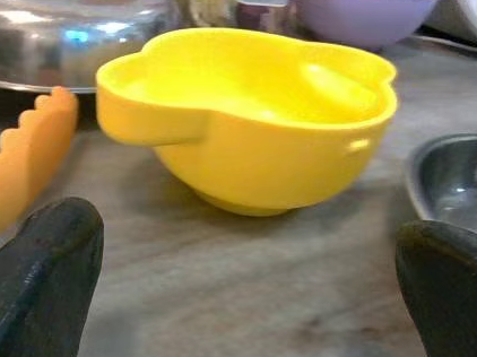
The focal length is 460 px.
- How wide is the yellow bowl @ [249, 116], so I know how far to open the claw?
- 104 mm
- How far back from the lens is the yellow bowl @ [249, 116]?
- 152 mm
